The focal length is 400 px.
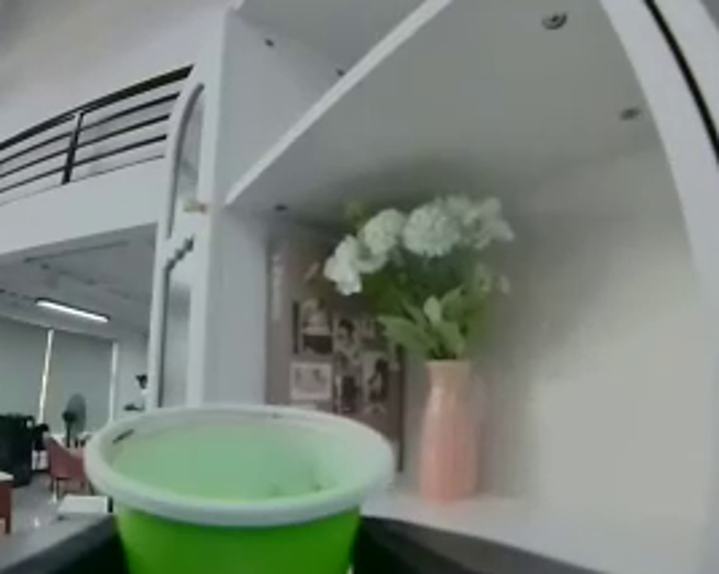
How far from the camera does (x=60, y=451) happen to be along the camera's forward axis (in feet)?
13.822

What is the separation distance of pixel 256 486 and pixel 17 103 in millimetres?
4922

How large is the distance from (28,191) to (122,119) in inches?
45.00

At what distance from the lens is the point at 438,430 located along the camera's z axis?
1.246 ft

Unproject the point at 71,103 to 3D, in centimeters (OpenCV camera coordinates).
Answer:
(-246.5, -172.9, 284.6)

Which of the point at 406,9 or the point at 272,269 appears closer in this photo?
the point at 272,269

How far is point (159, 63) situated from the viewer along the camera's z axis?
2.757 meters

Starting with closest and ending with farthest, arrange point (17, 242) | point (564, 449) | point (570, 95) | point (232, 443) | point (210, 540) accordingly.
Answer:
point (210, 540) → point (232, 443) → point (570, 95) → point (564, 449) → point (17, 242)

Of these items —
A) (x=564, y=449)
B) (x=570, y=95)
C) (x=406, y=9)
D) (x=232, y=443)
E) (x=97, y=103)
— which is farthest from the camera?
(x=97, y=103)

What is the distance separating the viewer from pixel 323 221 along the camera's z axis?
472 mm

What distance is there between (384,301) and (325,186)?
128mm

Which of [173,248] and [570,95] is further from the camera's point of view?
[173,248]

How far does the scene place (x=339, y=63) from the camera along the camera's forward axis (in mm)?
623

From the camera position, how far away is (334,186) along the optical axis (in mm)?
405

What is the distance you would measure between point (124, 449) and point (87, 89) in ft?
13.128

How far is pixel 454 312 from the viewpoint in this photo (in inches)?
14.83

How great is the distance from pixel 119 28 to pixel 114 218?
214.3 cm

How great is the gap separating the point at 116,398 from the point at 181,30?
17.529 feet

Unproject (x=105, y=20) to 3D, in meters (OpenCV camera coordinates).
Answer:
(-2.264, -2.675, 3.013)

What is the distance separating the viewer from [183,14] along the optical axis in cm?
284.7

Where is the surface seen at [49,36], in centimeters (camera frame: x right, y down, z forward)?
(-313.1, -284.6, 314.8)

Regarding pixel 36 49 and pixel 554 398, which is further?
pixel 36 49

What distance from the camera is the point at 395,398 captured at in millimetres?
501
